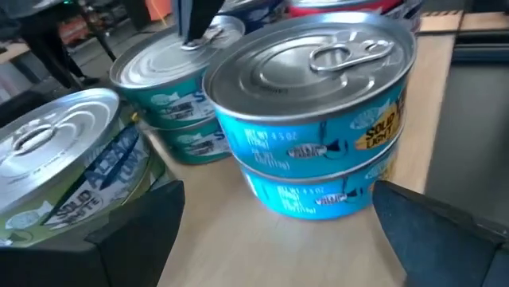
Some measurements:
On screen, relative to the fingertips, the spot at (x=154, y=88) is higher.
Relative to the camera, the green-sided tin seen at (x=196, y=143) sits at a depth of 16 centimeters.
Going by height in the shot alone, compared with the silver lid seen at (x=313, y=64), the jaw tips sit lower.
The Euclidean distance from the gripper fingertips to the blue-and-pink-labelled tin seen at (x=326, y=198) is 2 centimeters.
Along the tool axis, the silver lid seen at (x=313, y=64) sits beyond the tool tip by 1 centimeter.
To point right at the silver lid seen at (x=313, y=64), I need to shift 1 centimeter to the right and 5 centimeters up.
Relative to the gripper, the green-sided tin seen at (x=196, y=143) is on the left.
